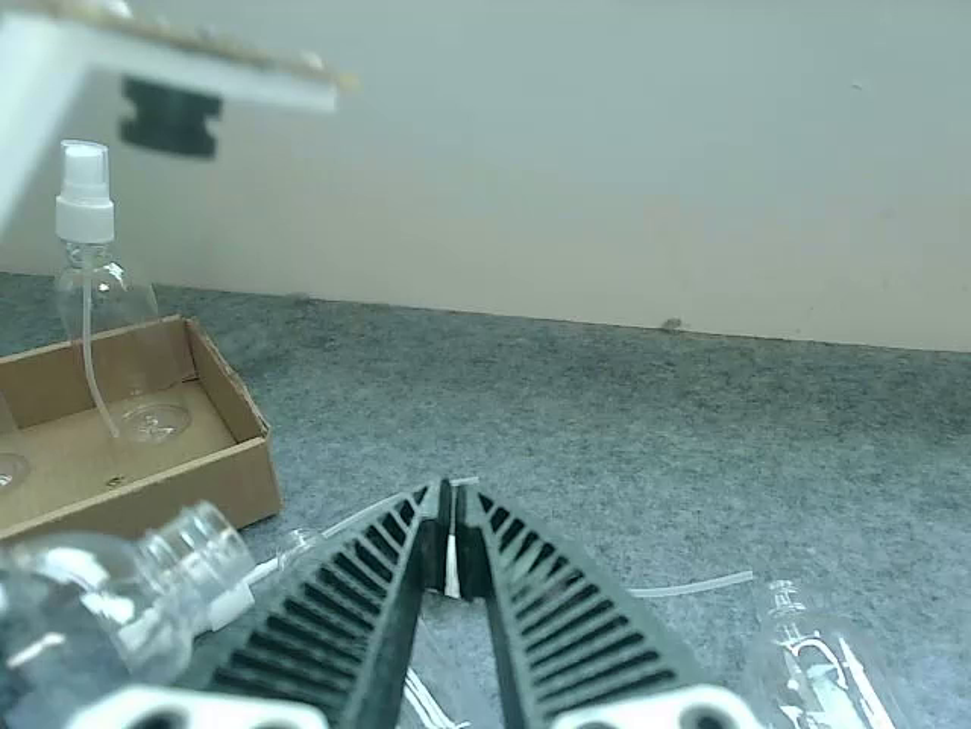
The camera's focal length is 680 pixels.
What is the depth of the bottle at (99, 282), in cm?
33.2
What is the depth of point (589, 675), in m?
0.081
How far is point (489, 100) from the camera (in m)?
0.417
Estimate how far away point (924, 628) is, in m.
0.252
